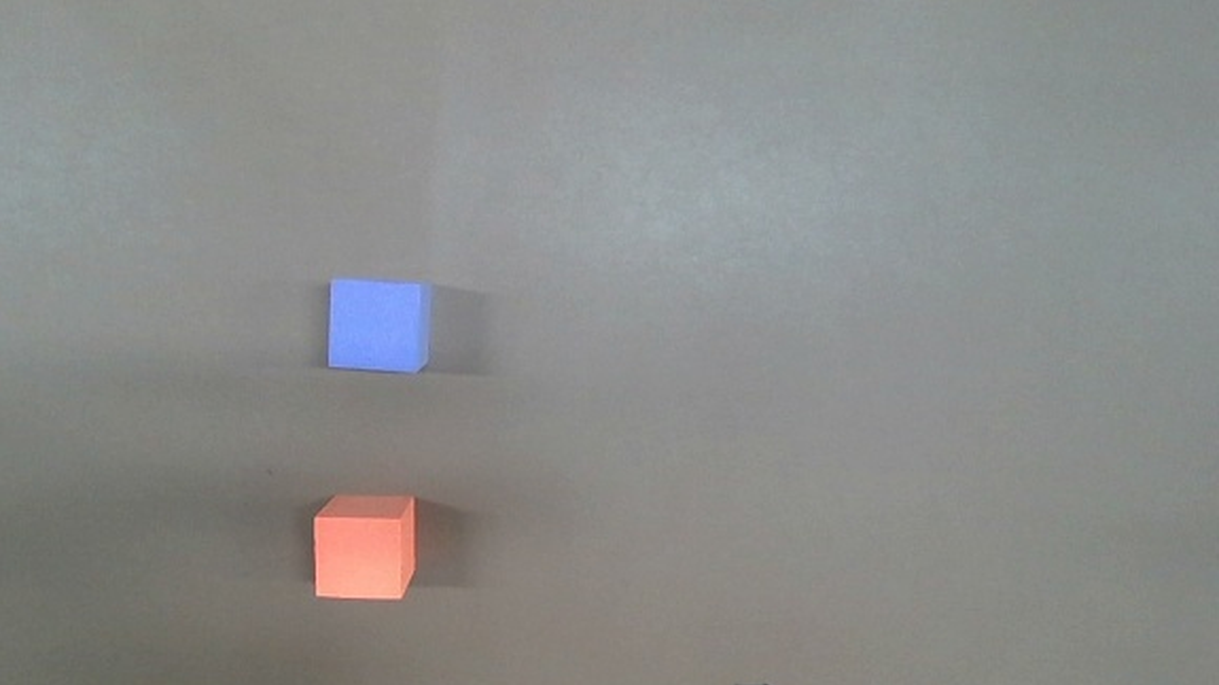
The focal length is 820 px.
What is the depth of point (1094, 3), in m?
0.576
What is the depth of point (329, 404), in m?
0.631
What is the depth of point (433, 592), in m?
0.656
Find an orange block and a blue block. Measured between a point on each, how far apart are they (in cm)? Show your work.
Orange block: at (363, 533), depth ≈ 58.5 cm
Blue block: at (378, 317), depth ≈ 55.9 cm
Difference in the image plane ≈ 15.2 cm
Depth difference = 58.5 - 55.9 = 2.6 cm
Total distance = sqrt(difference in the image plane^2 + depth difference^2) = sqrt(15.2^2 + 2.6^2) = 15.4 cm
